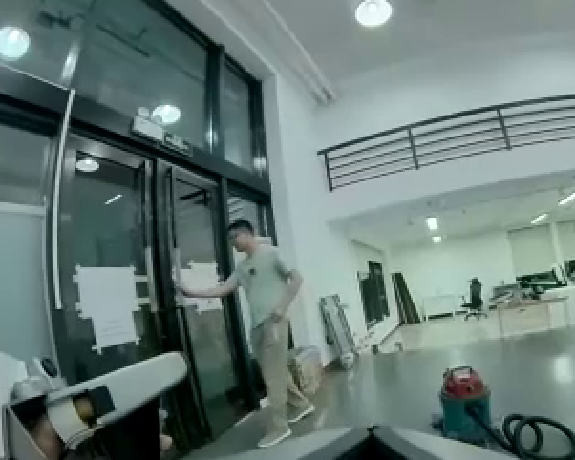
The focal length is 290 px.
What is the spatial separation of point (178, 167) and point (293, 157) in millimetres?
1927

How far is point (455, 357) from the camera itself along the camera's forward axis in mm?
2949

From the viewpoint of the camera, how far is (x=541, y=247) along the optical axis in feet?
18.093

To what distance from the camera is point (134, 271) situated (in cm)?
224.4

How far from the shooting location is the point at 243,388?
8.998ft

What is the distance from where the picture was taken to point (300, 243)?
156.50 inches

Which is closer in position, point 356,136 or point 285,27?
point 285,27

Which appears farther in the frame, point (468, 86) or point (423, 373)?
point (468, 86)

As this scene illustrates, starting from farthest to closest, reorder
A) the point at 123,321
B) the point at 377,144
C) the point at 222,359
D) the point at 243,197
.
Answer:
the point at 377,144, the point at 243,197, the point at 222,359, the point at 123,321

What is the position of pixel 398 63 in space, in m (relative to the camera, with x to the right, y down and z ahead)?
(1.888, -3.241, 4.964)

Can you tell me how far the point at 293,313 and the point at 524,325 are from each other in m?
3.763

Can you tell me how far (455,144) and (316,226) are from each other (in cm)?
264.0

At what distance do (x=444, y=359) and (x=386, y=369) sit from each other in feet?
2.516

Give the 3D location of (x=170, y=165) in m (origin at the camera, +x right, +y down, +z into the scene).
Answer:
(-1.071, -0.600, 2.728)

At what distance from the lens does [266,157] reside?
425.3 centimetres

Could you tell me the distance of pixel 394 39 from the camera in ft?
14.890

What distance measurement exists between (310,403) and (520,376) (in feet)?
6.641

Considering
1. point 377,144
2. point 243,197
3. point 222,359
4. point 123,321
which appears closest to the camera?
point 123,321

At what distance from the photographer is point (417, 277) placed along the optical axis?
6723 mm

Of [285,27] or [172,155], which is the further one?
[285,27]

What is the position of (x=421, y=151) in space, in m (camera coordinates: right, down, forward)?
(2.121, -1.370, 4.407)

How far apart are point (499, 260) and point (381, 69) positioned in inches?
205.29

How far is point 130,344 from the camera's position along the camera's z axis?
6.606 feet
